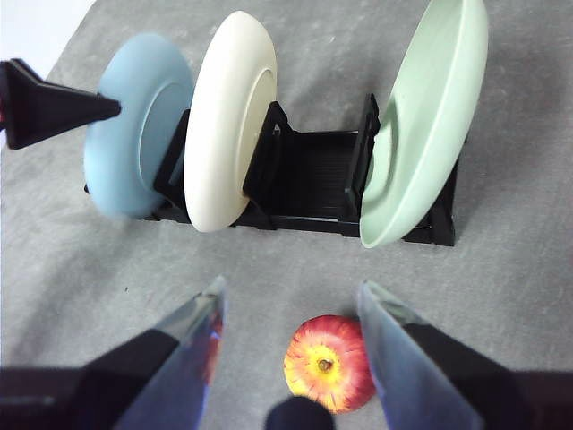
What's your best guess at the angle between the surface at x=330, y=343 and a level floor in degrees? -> 13°.
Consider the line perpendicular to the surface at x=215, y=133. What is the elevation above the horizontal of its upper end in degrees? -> 8°.
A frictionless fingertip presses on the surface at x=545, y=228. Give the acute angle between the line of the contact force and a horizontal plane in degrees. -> 90°.
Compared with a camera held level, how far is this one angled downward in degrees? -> 53°.
